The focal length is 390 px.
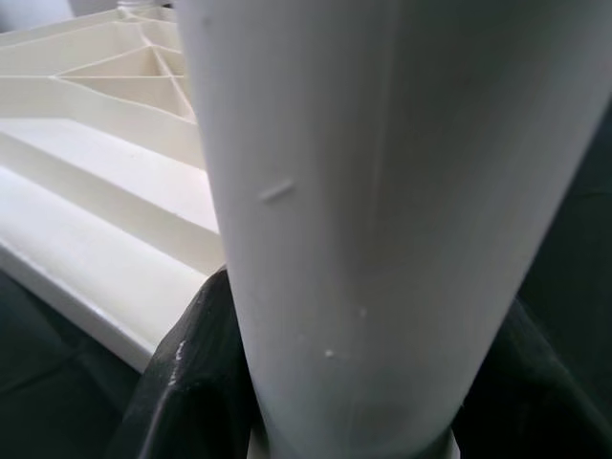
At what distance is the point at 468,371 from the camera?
0.185 feet

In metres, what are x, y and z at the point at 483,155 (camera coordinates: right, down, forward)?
(0.021, -0.008, 0.046)

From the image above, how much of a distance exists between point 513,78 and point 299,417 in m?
0.05

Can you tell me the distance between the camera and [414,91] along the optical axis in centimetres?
4.2

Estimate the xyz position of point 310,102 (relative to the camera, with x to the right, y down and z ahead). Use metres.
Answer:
(0.001, -0.014, 0.044)

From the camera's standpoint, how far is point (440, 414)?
5.8cm

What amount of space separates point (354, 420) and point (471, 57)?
0.158 ft

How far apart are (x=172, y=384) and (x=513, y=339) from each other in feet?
0.17

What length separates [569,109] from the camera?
0.155ft

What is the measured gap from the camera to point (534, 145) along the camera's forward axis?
0.05 meters

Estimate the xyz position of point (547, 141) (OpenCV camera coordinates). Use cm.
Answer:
(3.0, -1.1, 4.8)

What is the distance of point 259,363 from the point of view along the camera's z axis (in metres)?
0.06

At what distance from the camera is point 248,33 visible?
1.69 inches

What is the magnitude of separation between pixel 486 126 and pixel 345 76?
0.02 meters

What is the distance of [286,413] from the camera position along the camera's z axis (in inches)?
2.32

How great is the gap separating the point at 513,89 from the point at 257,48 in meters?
0.03

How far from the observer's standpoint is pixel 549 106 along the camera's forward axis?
1.79 inches

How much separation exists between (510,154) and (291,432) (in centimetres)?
5.0
